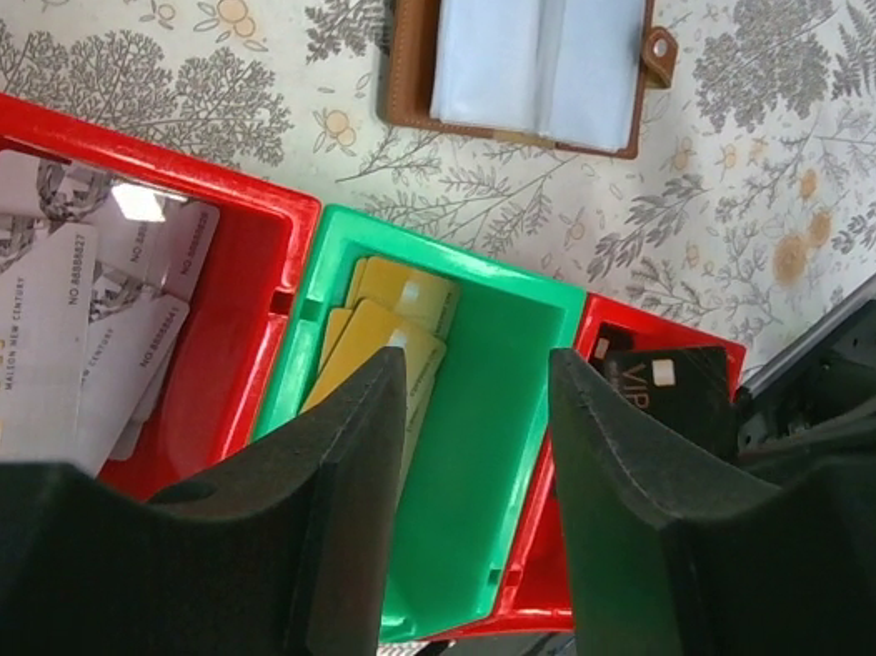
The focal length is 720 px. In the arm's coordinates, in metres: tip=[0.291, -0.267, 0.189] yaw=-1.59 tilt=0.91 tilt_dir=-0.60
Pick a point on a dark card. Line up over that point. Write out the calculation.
Dark card: at (670, 382)
Where the gripper would land: (305, 284)
Offset right in the picture ≈ 0.161 m
Offset up in the picture ≈ -0.058 m
Picture right, in the arm's axes = (cos(yaw), sin(yaw)) = (cos(-1.59), sin(-1.59)) = (-0.019, -1.000)
Picture up, in the arm's axes = (-sin(yaw), cos(yaw)) = (1.000, -0.019)
Move = offset right × picture right + offset up × picture up = 0.161 × (-0.019, -1.000) + (-0.058) × (1.000, -0.019) = (-0.061, -0.160) m
Target = tip + move = (0.291, -0.267) + (-0.061, -0.160) = (0.230, -0.427) m
Length of the move = √((-0.061)² + (-0.160)²) = 0.171 m
Lined up already (within 0.02 m)? 0.171 ≥ 0.02, so no
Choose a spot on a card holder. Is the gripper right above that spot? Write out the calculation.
Card holder: at (410, 110)
Where the gripper would land: (305, 284)
Offset right in the picture ≈ 0.078 m
Offset up in the picture ≈ 0.061 m
Picture right, in the arm's axes = (cos(yaw), sin(yaw)) = (cos(-1.59), sin(-1.59)) = (-0.019, -1.000)
Picture up, in the arm's axes = (-sin(yaw), cos(yaw)) = (1.000, -0.019)
Move = offset right × picture right + offset up × picture up = 0.078 × (-0.019, -1.000) + 0.061 × (1.000, -0.019) = (0.060, -0.079) m
Target = tip + move = (0.291, -0.267) + (0.060, -0.079) = (0.351, -0.346) m
Length of the move = √(0.060² + (-0.079)²) = 0.099 m
Lined up (within 0.02 m)? 0.099 ≥ 0.02, so no
